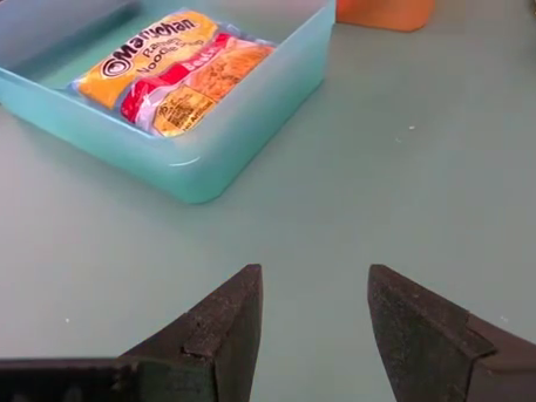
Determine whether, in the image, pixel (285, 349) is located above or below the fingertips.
Below.
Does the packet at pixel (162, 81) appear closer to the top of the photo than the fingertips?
Yes.
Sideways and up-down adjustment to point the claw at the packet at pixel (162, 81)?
Left: 9.5 centimeters, up: 5.3 centimeters.
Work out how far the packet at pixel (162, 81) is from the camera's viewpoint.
26.7 centimeters.
